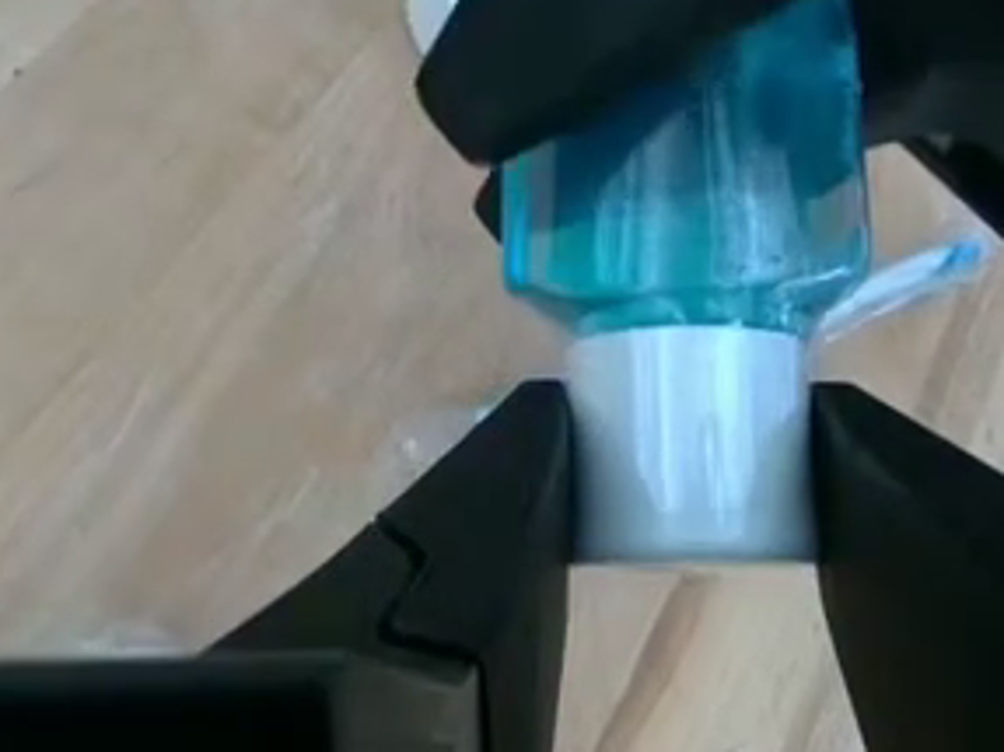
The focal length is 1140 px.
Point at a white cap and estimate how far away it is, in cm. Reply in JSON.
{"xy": [694, 491], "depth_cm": 9.4}
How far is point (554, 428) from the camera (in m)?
0.094
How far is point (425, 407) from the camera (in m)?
0.252
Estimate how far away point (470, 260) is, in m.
0.268
